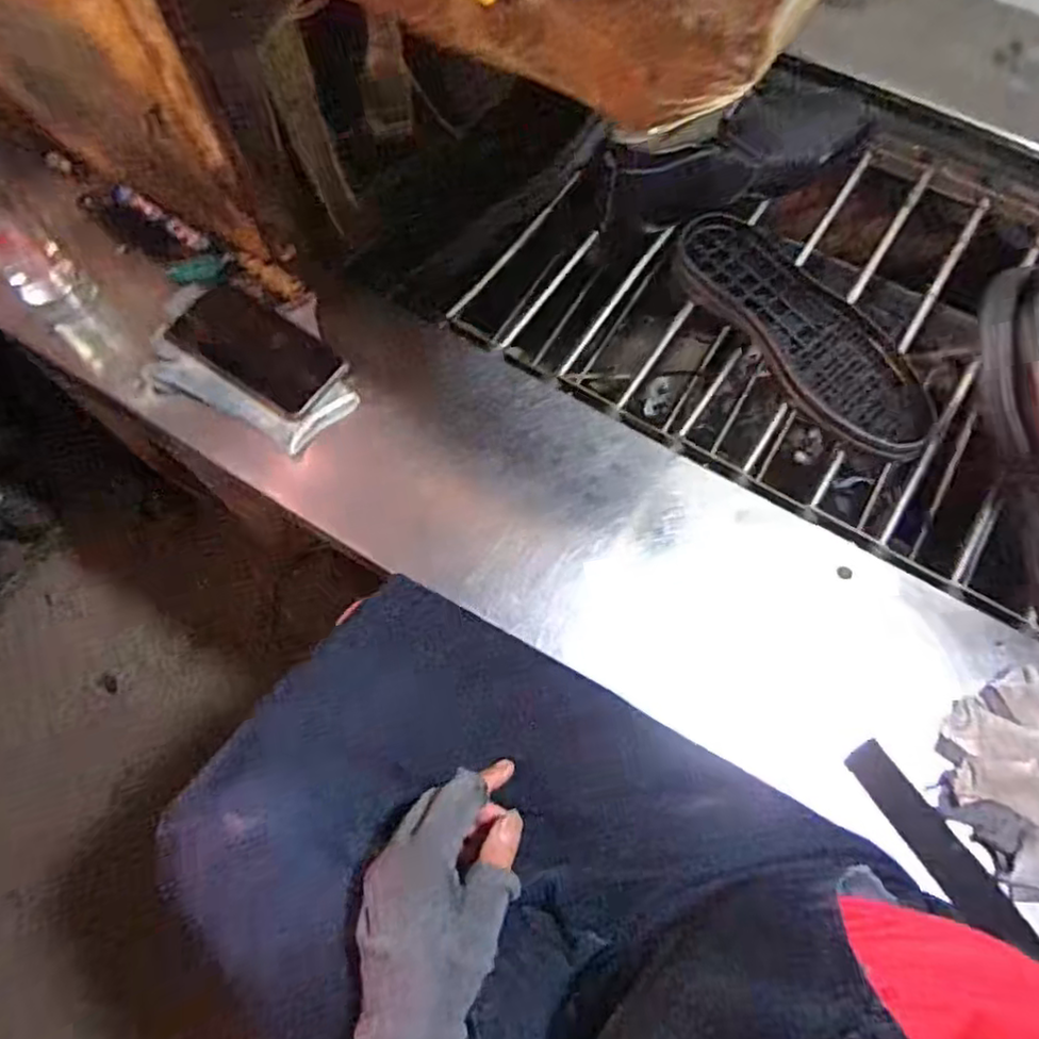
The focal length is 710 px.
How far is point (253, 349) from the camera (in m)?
0.654
